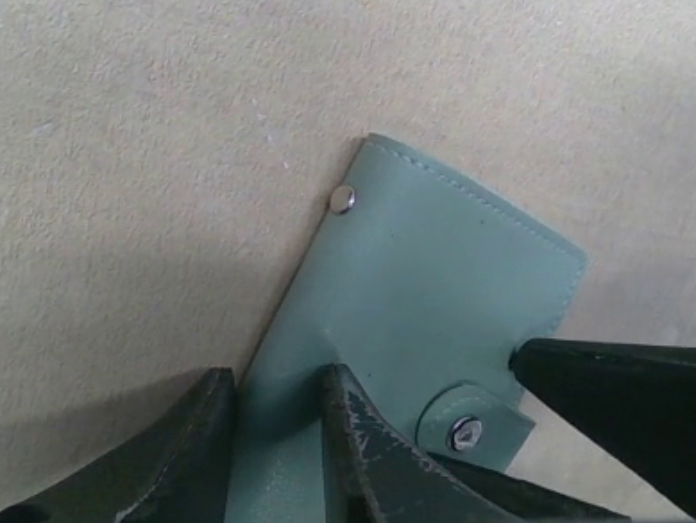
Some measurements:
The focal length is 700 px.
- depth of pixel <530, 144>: 17.9cm
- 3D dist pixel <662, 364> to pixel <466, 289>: 4.5cm
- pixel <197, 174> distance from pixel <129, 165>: 1.4cm
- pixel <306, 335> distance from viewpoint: 14.9cm
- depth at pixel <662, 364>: 14.8cm
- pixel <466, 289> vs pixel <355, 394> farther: Pixel <466, 289>
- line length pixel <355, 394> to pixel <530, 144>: 9.0cm
